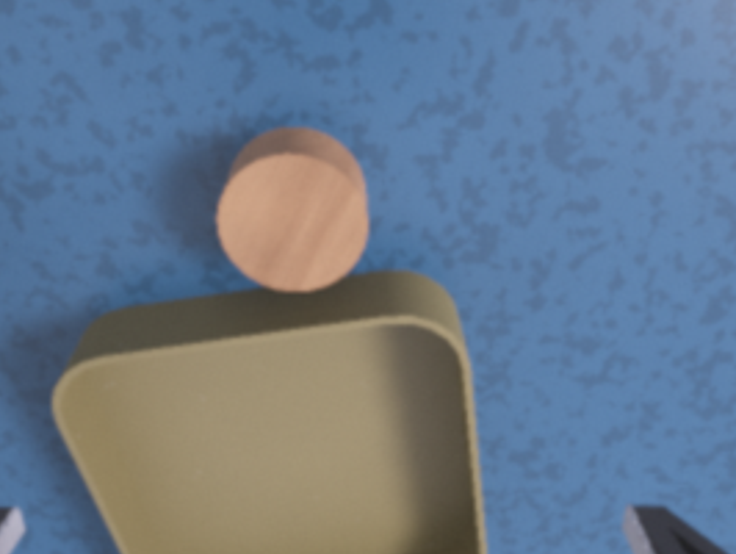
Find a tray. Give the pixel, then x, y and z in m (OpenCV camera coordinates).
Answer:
(283,450), at (-0.030, 0.064, 0.268)

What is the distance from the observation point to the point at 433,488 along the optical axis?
28.0cm

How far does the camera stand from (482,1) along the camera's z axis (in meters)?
0.20

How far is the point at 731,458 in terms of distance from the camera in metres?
0.28

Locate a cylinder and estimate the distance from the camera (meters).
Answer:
(294, 209), 0.204 meters

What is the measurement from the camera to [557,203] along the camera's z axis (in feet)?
0.75
